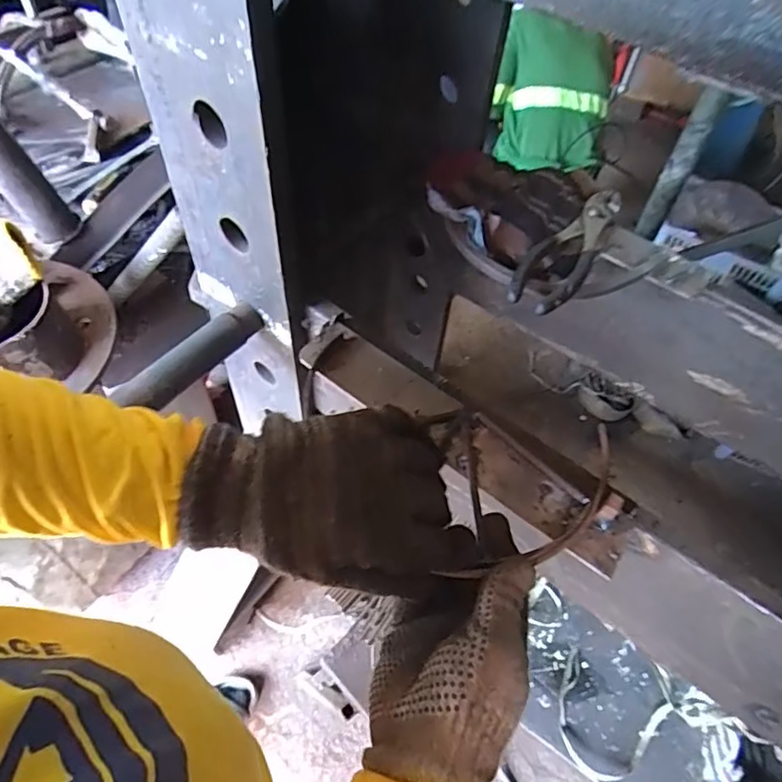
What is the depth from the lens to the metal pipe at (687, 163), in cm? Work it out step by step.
Opposite edges: (718, 88), (643, 237)
Physical size across the view ≈ 31.8 cm
Size in pixels = sqrt((718 - 643)^2 + (237 - 88)^2) = 167 px
Focal length ≈ 570 px
Distance = focal length * physical size / size in pixels = 570 * 31.8 / 167 = 108.5 cm
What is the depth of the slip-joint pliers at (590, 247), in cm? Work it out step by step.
Opposite edges: (619, 193), (535, 313)
Physical size across the view ≈ 13.8 cm
Size in pixels = sqrt((619 - 535)^2 + (313 - 193)^2) = 146 px
Distance = focal length * physical size / size in pixels = 570 * 13.8 / 146 = 53.9 cm
